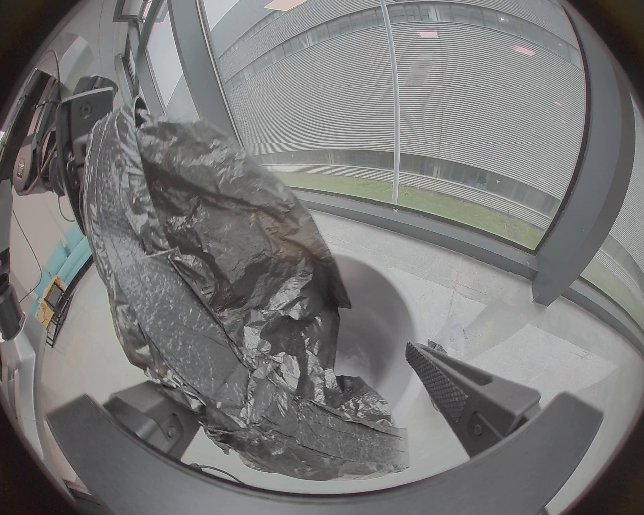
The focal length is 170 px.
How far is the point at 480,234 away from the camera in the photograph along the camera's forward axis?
43.3 centimetres

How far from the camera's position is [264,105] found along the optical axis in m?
0.603

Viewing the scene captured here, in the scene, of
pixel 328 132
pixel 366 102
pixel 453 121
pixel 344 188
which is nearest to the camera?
pixel 453 121

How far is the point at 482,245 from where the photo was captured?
0.406 m

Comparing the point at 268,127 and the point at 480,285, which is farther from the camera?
the point at 268,127

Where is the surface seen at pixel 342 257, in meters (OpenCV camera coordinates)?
(0.027, -0.001, 0.225)

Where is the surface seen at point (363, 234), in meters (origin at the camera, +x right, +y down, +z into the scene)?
(0.147, -0.085, 0.603)

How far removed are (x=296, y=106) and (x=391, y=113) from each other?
14.60 inches

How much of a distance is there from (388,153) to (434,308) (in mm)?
479

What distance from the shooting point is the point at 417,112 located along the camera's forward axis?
0.351m

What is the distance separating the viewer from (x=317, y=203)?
0.735m

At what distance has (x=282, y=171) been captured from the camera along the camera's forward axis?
2.740 ft

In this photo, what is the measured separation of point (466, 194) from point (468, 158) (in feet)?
0.361

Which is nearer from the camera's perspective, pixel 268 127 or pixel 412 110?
pixel 412 110

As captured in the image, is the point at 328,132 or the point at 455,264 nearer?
the point at 455,264

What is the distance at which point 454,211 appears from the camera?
1.534ft

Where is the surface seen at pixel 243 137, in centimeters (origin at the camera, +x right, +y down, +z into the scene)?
(-44.8, -68.4, 81.8)

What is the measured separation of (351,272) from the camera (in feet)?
0.753

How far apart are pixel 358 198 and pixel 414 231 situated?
0.265m

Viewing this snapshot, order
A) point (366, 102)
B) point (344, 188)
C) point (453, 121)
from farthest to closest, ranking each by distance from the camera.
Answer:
1. point (344, 188)
2. point (366, 102)
3. point (453, 121)

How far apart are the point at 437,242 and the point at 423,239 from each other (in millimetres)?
48

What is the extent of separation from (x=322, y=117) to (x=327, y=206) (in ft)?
1.141

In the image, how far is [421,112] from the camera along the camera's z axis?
34.4 centimetres
